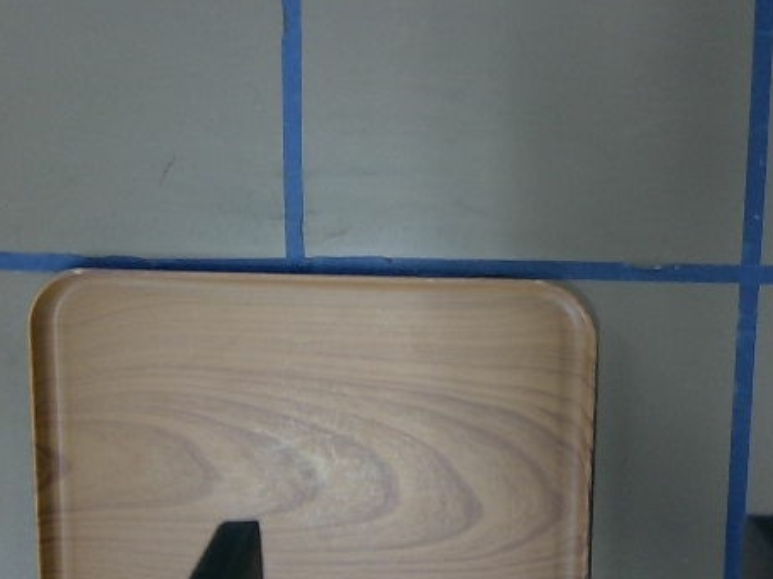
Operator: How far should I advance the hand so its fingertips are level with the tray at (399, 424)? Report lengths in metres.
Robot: Approx. 0.271 m
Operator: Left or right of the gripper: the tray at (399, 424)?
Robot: Left
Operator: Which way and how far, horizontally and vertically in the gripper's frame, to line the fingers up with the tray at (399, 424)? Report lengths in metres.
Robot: 0.035 m left; 0.067 m down
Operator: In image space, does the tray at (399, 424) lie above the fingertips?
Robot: Yes
